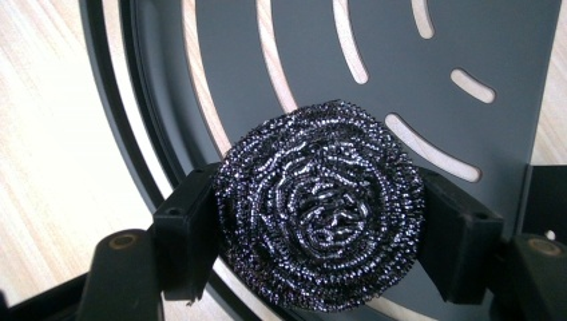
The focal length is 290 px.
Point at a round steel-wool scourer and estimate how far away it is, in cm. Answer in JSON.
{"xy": [320, 183], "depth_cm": 7.4}
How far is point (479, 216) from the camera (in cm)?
6.7
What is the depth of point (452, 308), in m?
0.15
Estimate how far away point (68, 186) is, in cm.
16.0
